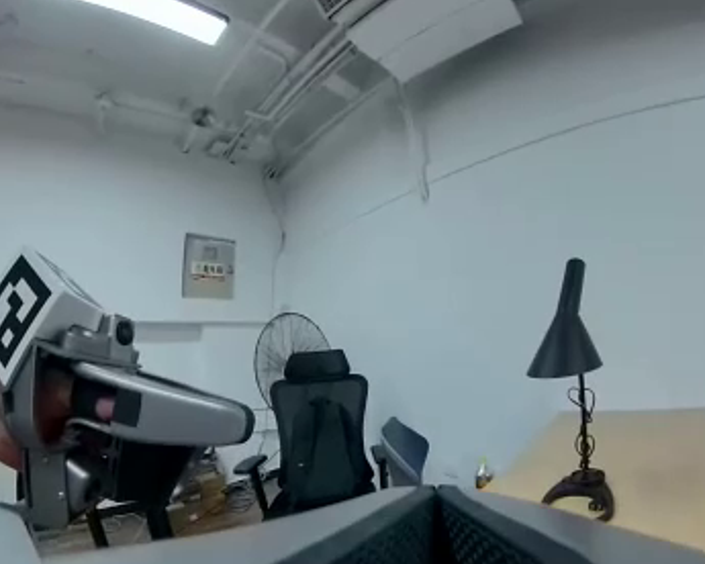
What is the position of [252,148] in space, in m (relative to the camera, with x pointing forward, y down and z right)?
(2.994, -1.271, -0.980)

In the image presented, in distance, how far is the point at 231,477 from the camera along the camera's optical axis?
2.366 meters

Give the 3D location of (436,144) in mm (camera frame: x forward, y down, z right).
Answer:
(1918, -909, 498)

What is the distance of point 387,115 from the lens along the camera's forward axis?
2342 millimetres

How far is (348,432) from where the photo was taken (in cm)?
135.5

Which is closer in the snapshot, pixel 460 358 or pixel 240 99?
pixel 460 358

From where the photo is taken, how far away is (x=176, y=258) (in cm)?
266.0

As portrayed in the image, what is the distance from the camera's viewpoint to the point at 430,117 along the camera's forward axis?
2.003 metres

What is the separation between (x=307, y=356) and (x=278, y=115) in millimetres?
2052

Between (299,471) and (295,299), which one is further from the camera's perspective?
(295,299)

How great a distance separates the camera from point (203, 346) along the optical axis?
2.648 m

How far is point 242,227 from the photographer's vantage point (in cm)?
309.8

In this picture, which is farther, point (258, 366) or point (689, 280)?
point (258, 366)

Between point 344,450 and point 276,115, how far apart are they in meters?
2.594

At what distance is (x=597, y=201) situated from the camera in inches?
43.88

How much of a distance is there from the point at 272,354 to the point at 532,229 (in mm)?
1960

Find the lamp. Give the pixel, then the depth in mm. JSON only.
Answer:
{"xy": [567, 334], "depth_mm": 460}

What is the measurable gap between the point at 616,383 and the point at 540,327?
1.421 ft
